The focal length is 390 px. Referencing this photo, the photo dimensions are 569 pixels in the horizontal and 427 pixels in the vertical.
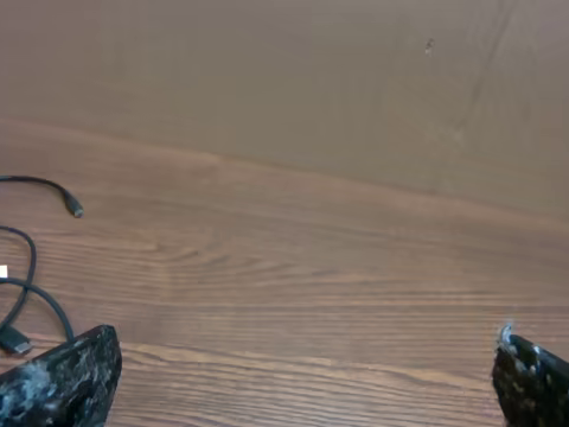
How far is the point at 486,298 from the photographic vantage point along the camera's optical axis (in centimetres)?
42.0

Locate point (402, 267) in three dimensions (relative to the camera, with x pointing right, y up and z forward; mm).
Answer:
(139, -63, 443)

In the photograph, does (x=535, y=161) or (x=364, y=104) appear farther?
(x=535, y=161)

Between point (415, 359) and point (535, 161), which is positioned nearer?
point (415, 359)

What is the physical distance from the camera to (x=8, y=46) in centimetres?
54.7

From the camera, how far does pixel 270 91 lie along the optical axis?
57.5 centimetres

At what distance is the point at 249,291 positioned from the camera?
362 mm

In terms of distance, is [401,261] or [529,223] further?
[529,223]

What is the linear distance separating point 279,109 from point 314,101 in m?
0.06

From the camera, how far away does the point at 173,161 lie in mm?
566

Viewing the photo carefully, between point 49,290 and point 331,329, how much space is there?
234mm

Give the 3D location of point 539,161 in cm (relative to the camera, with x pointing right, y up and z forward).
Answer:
(44.0, 8.9, 62.8)

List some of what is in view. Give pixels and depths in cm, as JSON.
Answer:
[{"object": "brown wall", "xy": [312, 83], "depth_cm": 56.8}]

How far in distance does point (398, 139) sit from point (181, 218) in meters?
0.36

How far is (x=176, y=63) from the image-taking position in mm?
556

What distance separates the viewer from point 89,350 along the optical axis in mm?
86

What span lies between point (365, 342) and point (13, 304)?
0.915 feet

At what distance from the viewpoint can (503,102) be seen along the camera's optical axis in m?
0.58
